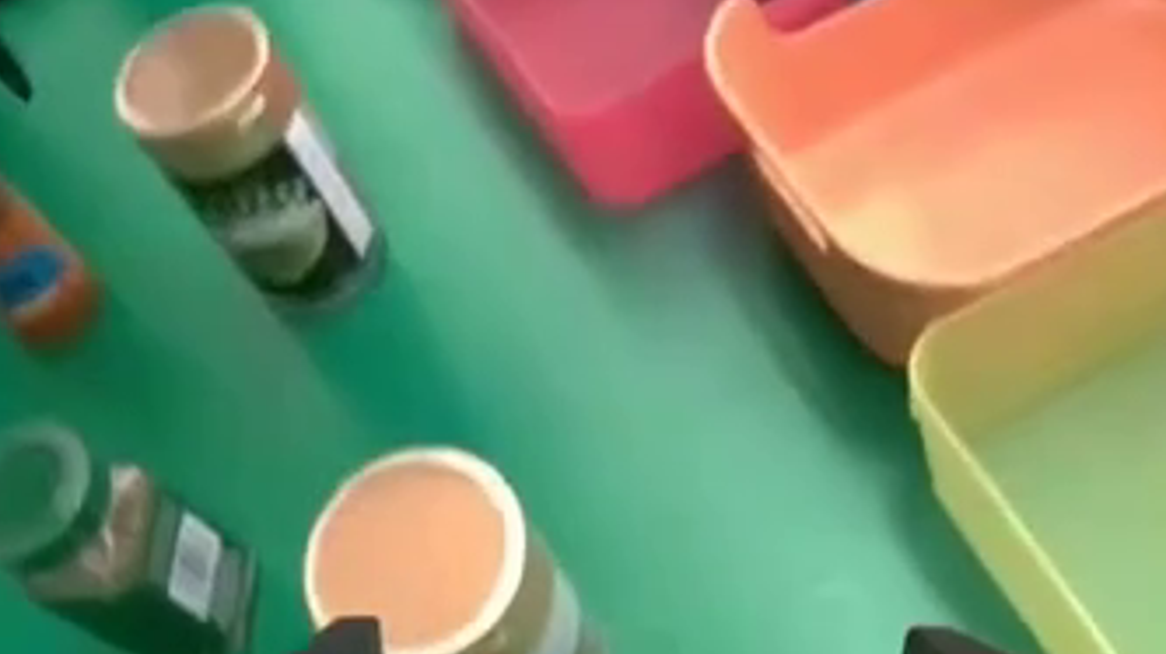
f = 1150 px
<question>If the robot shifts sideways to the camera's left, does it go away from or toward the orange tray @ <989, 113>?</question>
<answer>Away from.</answer>
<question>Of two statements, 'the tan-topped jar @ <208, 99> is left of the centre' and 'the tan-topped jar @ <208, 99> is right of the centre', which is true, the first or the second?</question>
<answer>The first.</answer>
